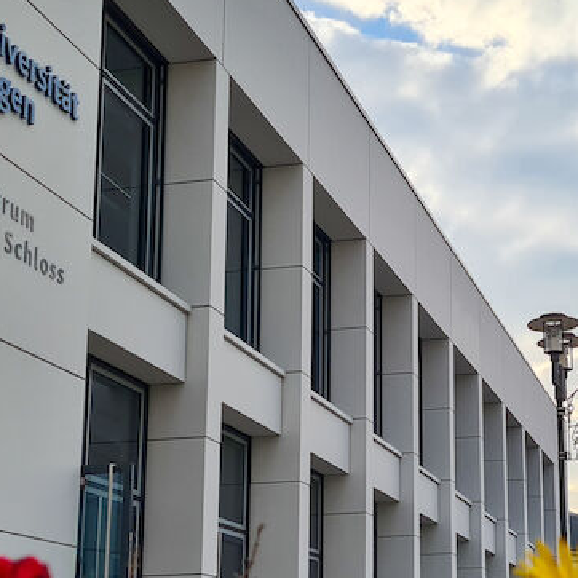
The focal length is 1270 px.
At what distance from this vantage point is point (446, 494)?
1089 inches

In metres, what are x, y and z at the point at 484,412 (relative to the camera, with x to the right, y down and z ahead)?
(5.60, 3.54, 35.90)

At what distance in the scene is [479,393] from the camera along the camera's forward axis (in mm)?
31946

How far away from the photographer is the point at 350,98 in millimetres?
22599

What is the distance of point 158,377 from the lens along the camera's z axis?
15187mm

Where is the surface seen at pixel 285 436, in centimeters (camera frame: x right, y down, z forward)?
(-6, 215, 1840)

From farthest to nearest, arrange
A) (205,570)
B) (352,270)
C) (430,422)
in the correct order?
1. (430,422)
2. (352,270)
3. (205,570)

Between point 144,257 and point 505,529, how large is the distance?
20337mm

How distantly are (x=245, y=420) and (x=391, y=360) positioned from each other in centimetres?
885

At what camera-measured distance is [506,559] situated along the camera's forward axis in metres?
33.8

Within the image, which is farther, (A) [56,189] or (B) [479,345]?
(B) [479,345]

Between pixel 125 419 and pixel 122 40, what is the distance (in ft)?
15.3

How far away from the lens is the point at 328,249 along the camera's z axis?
23.0m

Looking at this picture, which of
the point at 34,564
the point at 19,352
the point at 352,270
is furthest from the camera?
the point at 352,270

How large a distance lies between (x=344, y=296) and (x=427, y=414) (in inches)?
262

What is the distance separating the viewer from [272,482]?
18322 mm

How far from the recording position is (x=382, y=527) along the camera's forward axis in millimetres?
24580

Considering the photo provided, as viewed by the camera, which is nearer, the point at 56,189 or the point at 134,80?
the point at 56,189

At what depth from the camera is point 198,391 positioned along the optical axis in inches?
603

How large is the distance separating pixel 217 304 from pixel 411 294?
10.6 m

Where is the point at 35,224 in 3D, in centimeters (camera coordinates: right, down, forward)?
(-237, -60, 1213)

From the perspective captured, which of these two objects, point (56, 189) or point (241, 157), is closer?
point (56, 189)

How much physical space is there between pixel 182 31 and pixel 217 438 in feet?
16.5
